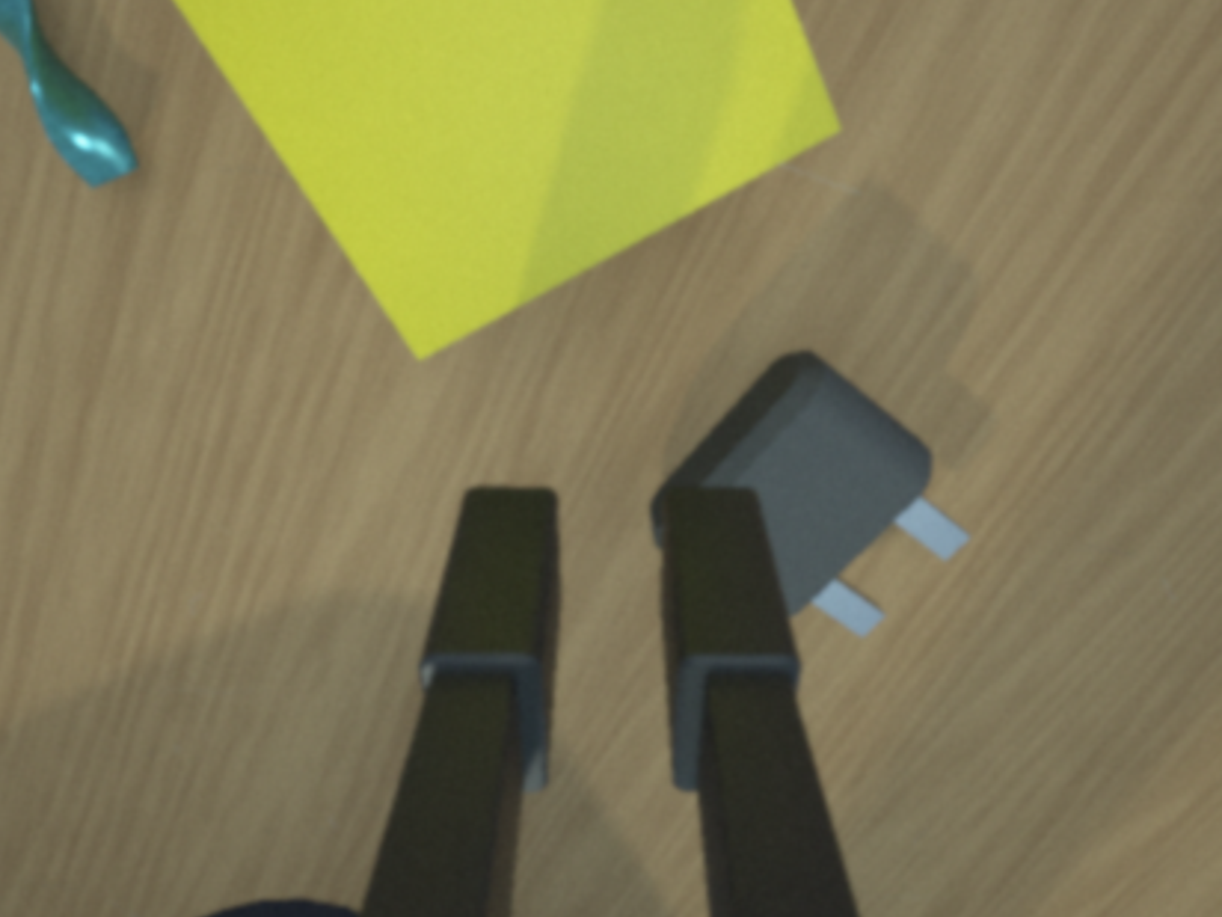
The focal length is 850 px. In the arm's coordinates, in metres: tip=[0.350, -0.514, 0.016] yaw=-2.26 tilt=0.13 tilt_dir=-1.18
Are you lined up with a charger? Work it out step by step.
Charger: at (820, 482)
Spot straight below the gripper: (591, 368)
Gap right in the picture ≈ 0.038 m
Gap up in the picture ≈ -0.014 m
Picture right, in the arm's axes = (cos(yaw), sin(yaw)) = (cos(-2.26), sin(-2.26)) = (-0.636, -0.772)
Picture up, in the arm's axes = (-sin(yaw), cos(yaw)) = (0.772, -0.636)
Move = gap right × picture right + gap up × picture up = 0.038 × (-0.636, -0.772) + (-0.014) × (0.772, -0.636) = (-0.035, -0.020) m
New position = tip + move = (0.350, -0.514) + (-0.035, -0.020) = (0.315, -0.534) m
Length of the move = √((-0.035)² + (-0.020)²) = 0.040 m
Lined up (within 0.02 m)? 0.040 ≥ 0.02, so no
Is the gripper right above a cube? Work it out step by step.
Cube: at (487, 54)
Spot straight below the gripper: (591, 368)
Gap right in the picture ≈ -0.012 m
Gap up in the picture ≈ 0.051 m
Picture right, in the arm's axes = (cos(yaw), sin(yaw)) = (cos(-2.26), sin(-2.26)) = (-0.636, -0.772)
Picture up, in the arm's axes = (-sin(yaw), cos(yaw)) = (0.772, -0.636)
Move = gap right × picture right + gap up × picture up = -0.012 × (-0.636, -0.772) + 0.051 × (0.772, -0.636) = (0.047, -0.023) m
New position = tip + move = (0.350, -0.514) + (0.047, -0.023) = (0.397, -0.537) m
Length of the move = √(0.047² + (-0.023)²) = 0.052 m
Lined up (within 0.02 m)? 0.052 ≥ 0.02, so no
